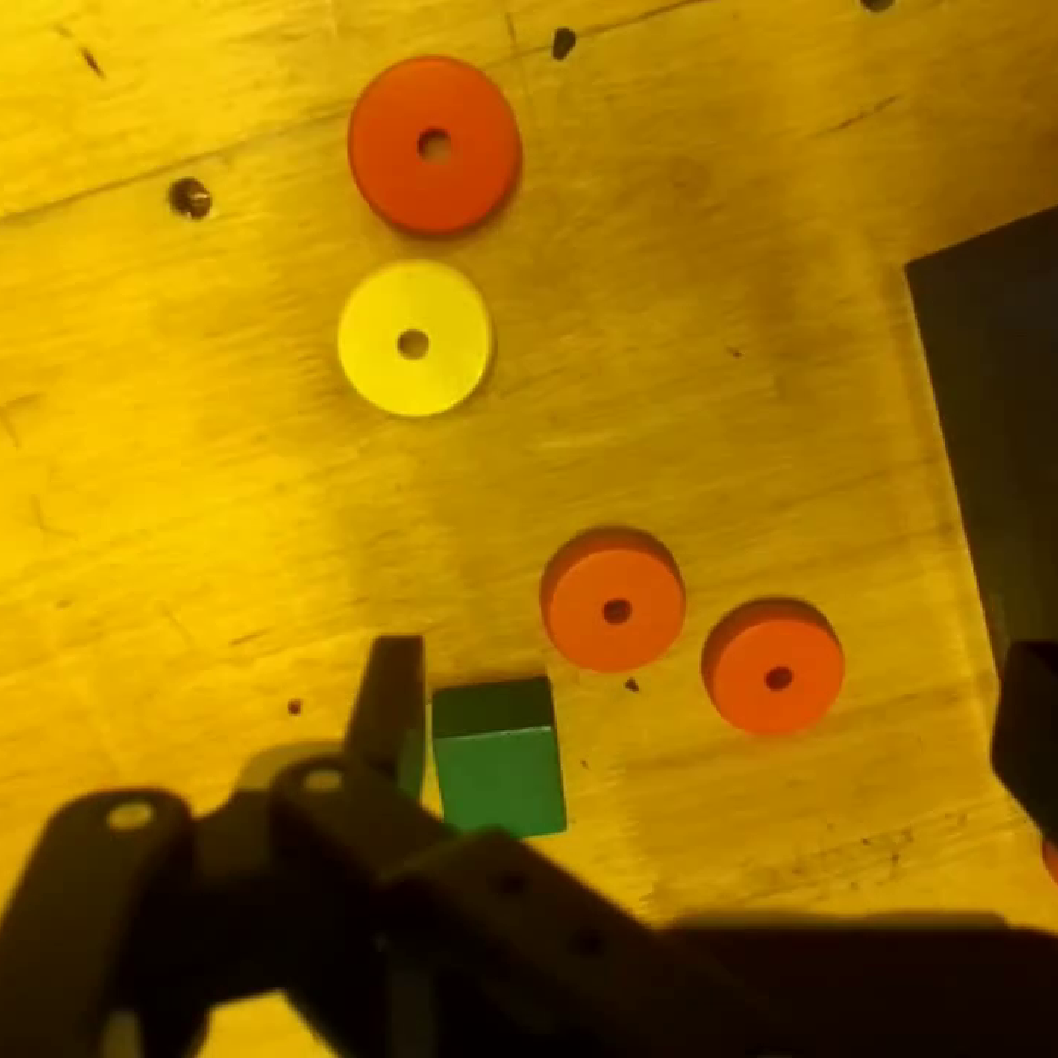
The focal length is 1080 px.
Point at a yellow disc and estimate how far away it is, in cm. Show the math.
Location: (415, 318)
Endpoints: (415, 260), (415, 416)
Span in pixels = 416 − 260 = 156 px
Physical span ≈ 3.5 cm
Distance from the camera = focal length × physical span / span in pixels = 1080 × 3.5 / 156 = 24.2 cm
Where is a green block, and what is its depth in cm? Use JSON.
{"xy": [492, 717], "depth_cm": 27.7}
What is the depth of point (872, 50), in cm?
23.8
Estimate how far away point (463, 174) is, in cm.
23.4
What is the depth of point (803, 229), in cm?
25.2
